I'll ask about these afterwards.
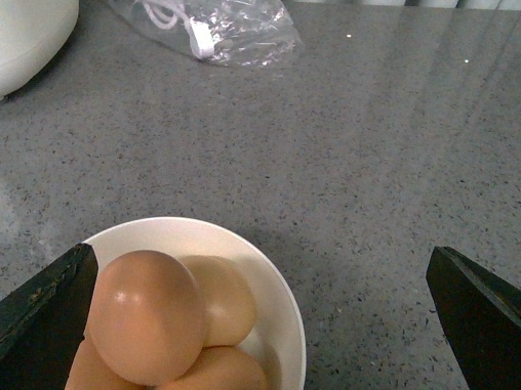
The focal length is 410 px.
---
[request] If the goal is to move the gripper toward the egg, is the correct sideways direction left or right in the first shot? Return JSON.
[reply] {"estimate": "left"}
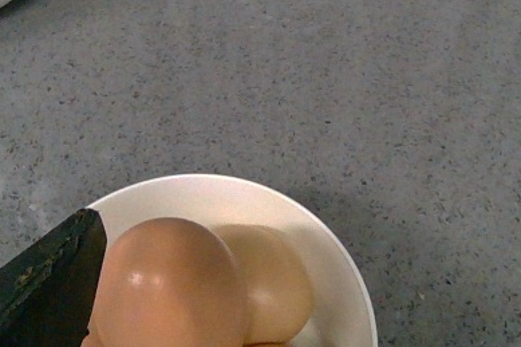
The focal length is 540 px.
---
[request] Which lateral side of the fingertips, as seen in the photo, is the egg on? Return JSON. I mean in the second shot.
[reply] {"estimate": "left"}
